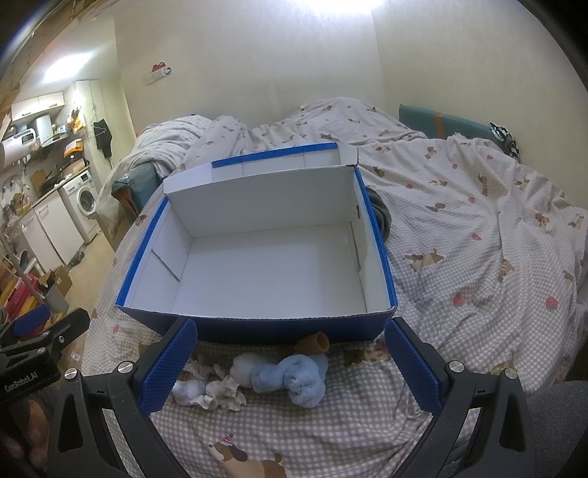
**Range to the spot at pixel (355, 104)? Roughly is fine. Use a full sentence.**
Relative to the camera, the spot at pixel (355, 104) sits at a depth of 117 cm.

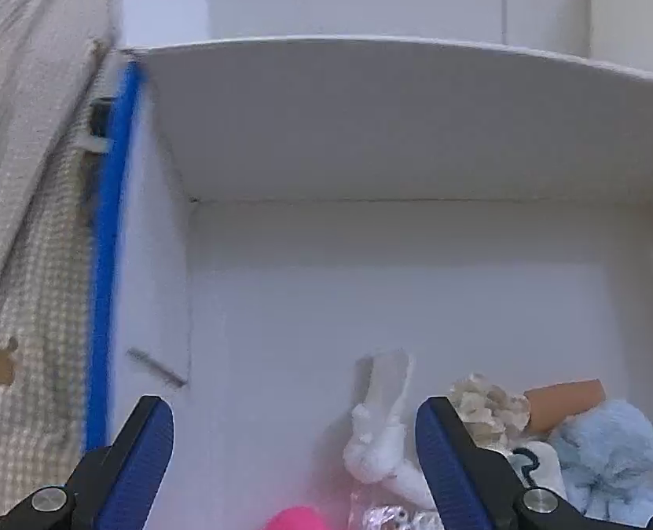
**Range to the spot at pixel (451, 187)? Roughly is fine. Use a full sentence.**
Relative to the camera, the spot at pixel (451, 187) sits at a depth of 27 cm.

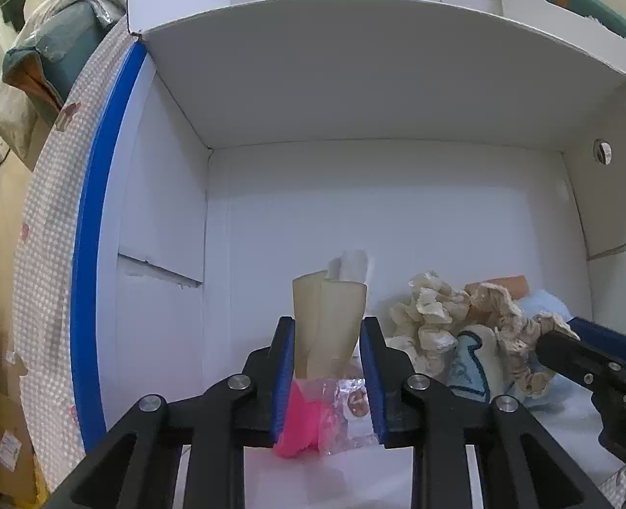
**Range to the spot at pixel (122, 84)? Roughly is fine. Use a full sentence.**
Relative to the camera, the spot at pixel (122, 84) sits at a depth of 10 cm.

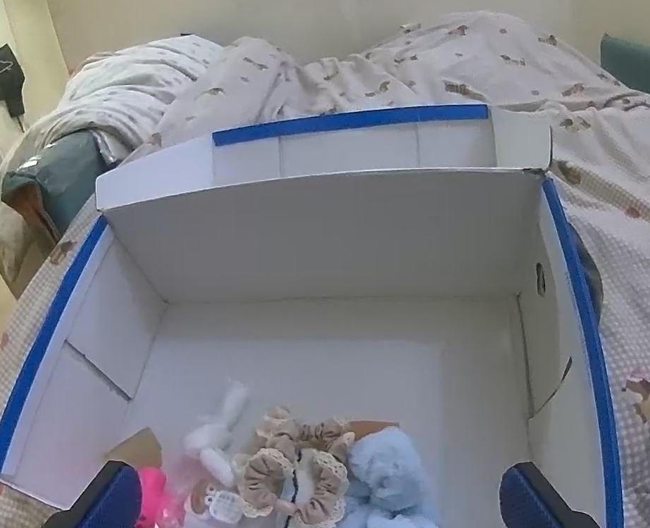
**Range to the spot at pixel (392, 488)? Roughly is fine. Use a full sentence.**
Relative to the camera, the spot at pixel (392, 488) sits at a depth of 21 cm.

